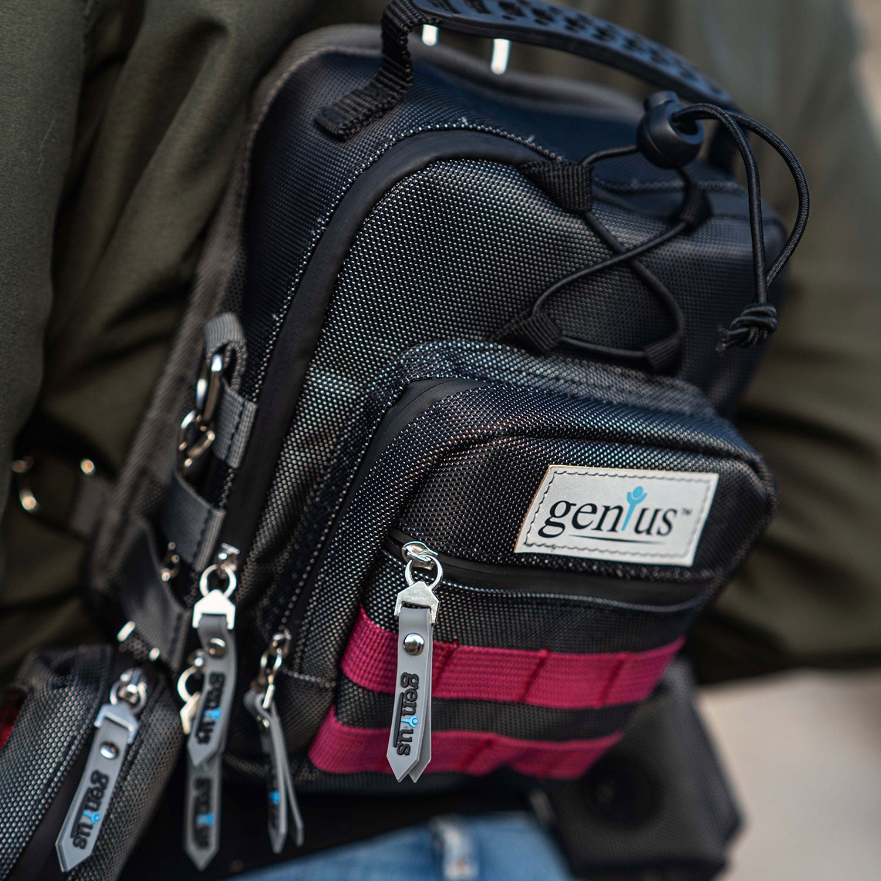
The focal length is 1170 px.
- I need the length of the elastic drawstring loop @ (760, 306). (in mm)
- The longest side of the elastic drawstring loop @ (760, 306) is approximately 85 millimetres.
- distance from the zippered front pocket @ (493, 572) to the elastic drawstring loop @ (760, 306)? (in mm)
- The distance from the zippered front pocket @ (493, 572) to the elastic drawstring loop @ (760, 306) is 144 millimetres.
- Does the zippered front pocket @ (493, 572) have a width larger than 97 millimetres? Answer yes or no.
- Yes
- So how long's the zippered front pocket @ (493, 572)? (in mm)
- Based on the photo, the length of the zippered front pocket @ (493, 572) is estimated at 217 millimetres.
- What's the depth to the zippered front pocket @ (493, 572)? (in mm)
- In camera coordinates, the zippered front pocket @ (493, 572) has a depth of 459 millimetres.
